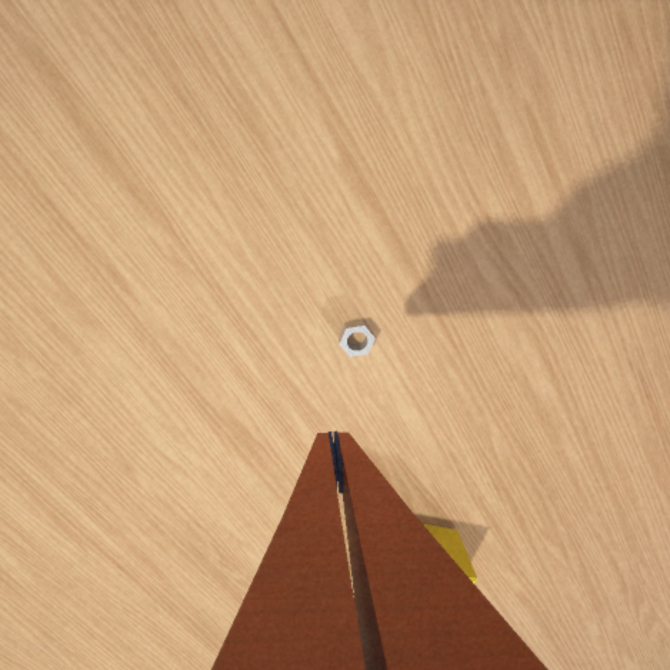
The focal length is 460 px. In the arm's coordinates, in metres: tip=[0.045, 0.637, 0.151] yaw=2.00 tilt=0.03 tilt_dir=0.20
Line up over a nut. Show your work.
Nut: pixel (356, 347)
Going straight down, the gripper lands at: (320, 335)
Offset right in the picture ≈ 0.018 m
Offset up in the picture ≈ -0.006 m
Picture right, in the arm's axes = (cos(yaw), sin(yaw)) = (cos(2.00), sin(2.00)) = (-0.416, 0.909)
Picture up, in the arm's axes = (-sin(yaw), cos(yaw)) = (-0.909, -0.416)
Move = offset right * picture right + offset up * picture up = 0.018 * (-0.416, 0.909) + (-0.006) * (-0.909, -0.416) = (-0.002, 0.019) m
Target = tip + move = (0.045, 0.637) + (-0.002, 0.019) = (0.043, 0.656) m
Length of the move = sqrt((-0.002)^2 + 0.019^2) = 0.019 m
Already lined up (within 0.02 m)? 0.019 < 0.02, so yes
